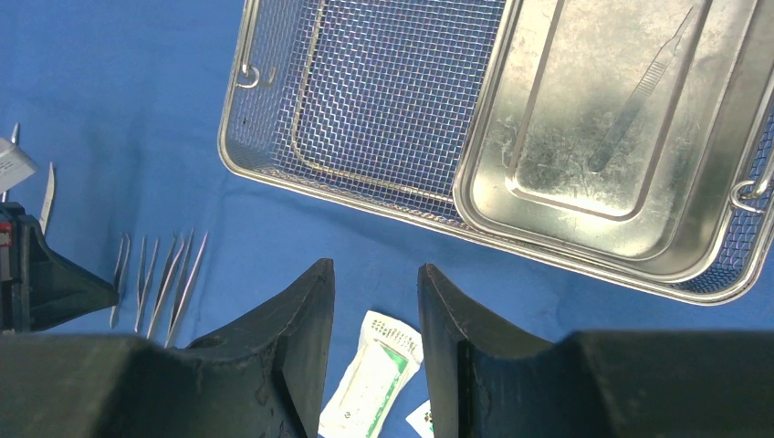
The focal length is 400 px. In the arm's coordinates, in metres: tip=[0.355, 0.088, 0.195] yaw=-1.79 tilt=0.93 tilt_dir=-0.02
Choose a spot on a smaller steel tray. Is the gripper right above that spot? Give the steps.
Smaller steel tray: at (624, 99)
Going straight down, the gripper lands at: (433, 253)
Error right in the picture: about 0.138 m
Error up in the picture: about 0.110 m
Picture right, in the arm's axes = (cos(yaw), sin(yaw)) = (cos(-1.79), sin(-1.79)) = (-0.217, -0.976)
Picture up, in the arm's axes = (-sin(yaw), cos(yaw)) = (0.976, -0.217)
Move = error right * picture right + error up * picture up = 0.138 * (-0.217, -0.976) + 0.110 * (0.976, -0.217) = (0.077, -0.159) m
Target = tip + move = (0.355, 0.088) + (0.077, -0.159) = (0.432, -0.071) m
Length of the move = sqrt(0.077^2 + (-0.159)^2) = 0.177 m
Lined up (within 0.02 m)? 0.177 >= 0.02, so no
